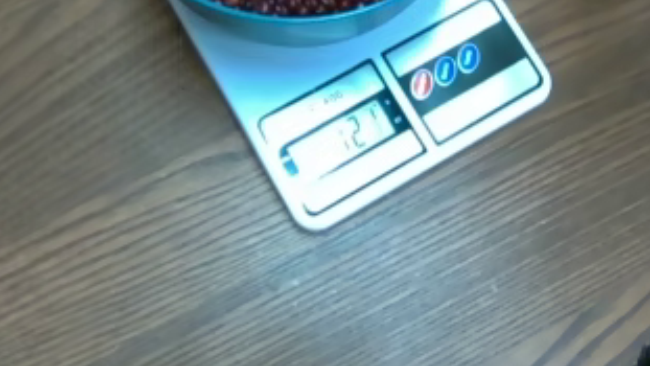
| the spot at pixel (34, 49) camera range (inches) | 15 |
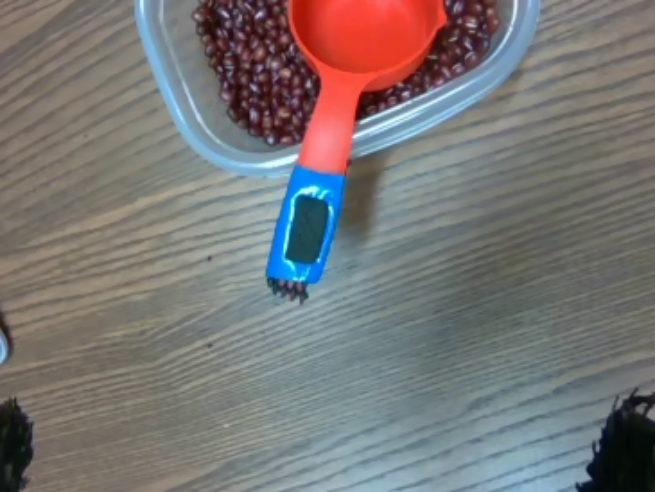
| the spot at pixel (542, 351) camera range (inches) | 12 |
